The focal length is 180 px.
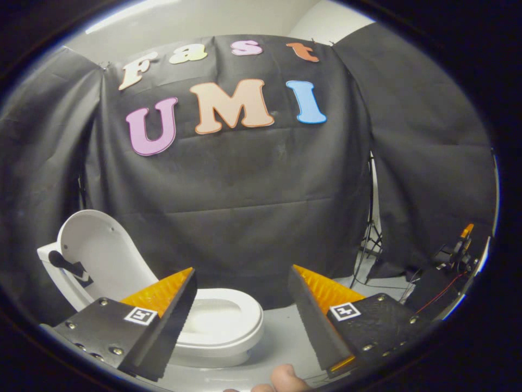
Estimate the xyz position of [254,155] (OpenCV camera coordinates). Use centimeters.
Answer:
(-3.1, -21.3, 79.6)

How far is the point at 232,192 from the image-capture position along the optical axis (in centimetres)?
80.0

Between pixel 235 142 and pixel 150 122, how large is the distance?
481 mm

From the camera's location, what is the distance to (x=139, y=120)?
2.348ft

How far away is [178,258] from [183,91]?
3.309ft

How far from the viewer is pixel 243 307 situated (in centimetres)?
43.2

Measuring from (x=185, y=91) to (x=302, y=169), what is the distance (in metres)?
0.749

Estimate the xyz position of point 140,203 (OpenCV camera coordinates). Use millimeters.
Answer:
(-606, 37, 755)

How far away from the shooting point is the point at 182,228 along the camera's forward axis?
2.574ft

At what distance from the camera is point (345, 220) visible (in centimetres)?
88.0

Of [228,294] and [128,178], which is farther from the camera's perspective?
[128,178]

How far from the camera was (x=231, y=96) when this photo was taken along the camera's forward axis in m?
0.745

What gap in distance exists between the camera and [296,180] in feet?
2.671

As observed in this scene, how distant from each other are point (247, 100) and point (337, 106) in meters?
0.481

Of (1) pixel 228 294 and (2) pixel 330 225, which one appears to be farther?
(2) pixel 330 225

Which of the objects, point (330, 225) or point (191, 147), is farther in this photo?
point (330, 225)

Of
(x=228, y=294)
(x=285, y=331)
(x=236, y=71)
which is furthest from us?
(x=236, y=71)

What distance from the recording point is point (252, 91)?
2.465 feet

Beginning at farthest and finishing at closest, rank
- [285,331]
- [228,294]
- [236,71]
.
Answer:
[236,71] > [285,331] > [228,294]

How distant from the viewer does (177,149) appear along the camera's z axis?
0.759m

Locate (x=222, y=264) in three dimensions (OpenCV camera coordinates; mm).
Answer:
(-185, 389, 813)

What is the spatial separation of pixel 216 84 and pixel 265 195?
27.76 inches

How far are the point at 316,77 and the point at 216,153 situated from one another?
31.31 inches
